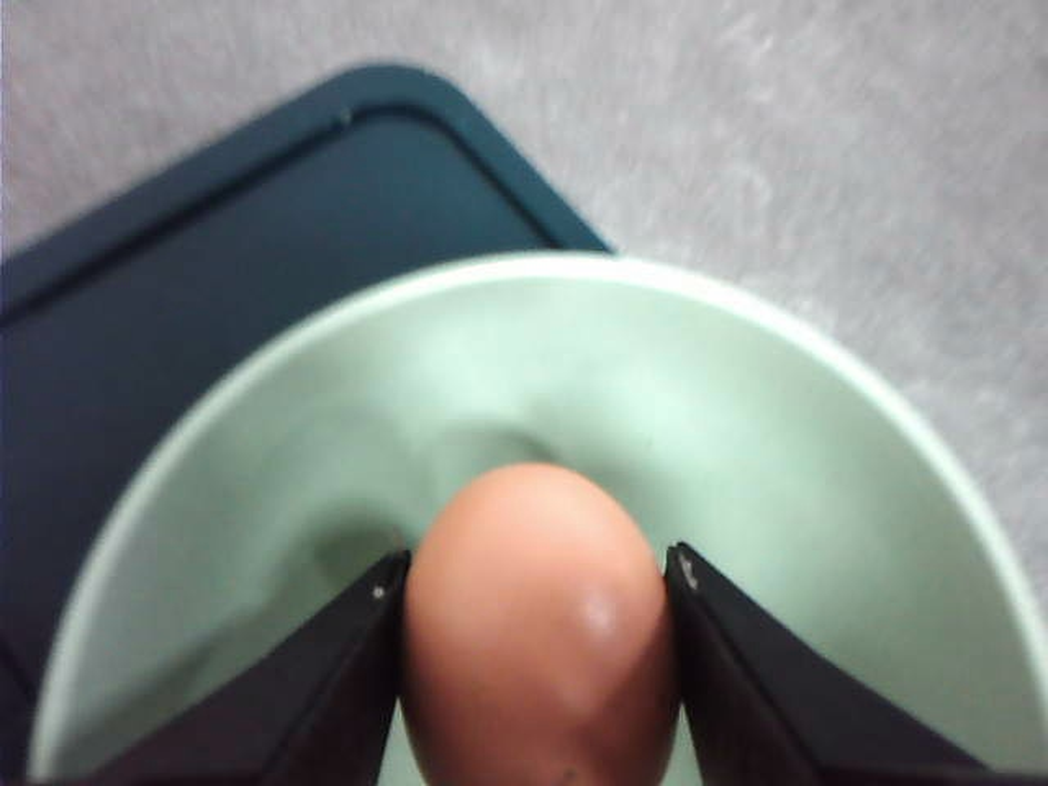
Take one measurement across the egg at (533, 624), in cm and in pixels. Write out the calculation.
Real size ≈ 3.9 cm
Opposite edges: (405, 624), (670, 624)
Size in pixels = 670 − 405 = 265 px
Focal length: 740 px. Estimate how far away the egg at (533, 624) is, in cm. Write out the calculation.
Distance = focal length × real size ÷ size in pixels = 740 × 3.9 ÷ 265 = 10.9 cm
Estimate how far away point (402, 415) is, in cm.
13.8
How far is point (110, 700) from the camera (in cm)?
10.0
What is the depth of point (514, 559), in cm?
10.6
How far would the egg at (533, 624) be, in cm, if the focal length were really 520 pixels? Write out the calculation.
Distance = focal length × real size ÷ size in pixels = 520 × 3.9 ÷ 265 = 7.7 cm
